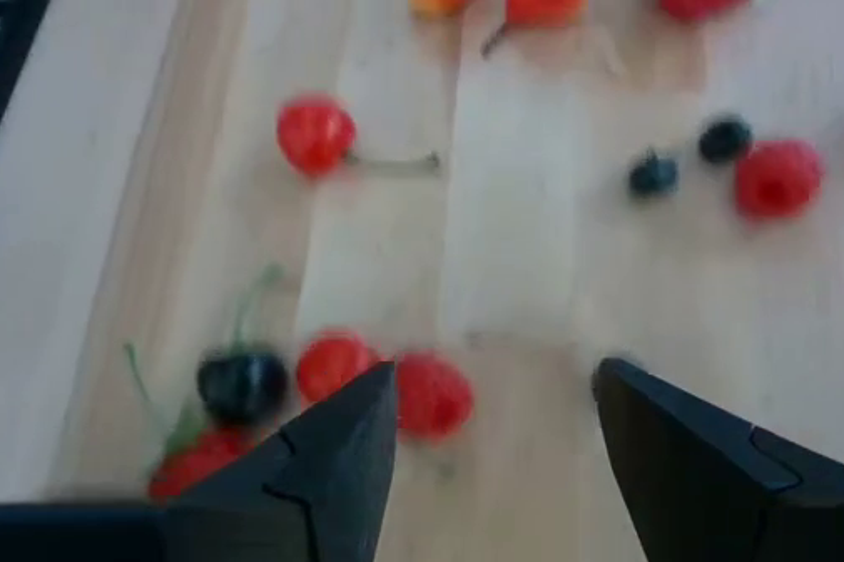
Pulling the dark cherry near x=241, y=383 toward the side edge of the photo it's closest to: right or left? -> Left.
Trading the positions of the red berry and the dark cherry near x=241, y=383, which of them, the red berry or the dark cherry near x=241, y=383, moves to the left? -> The red berry.
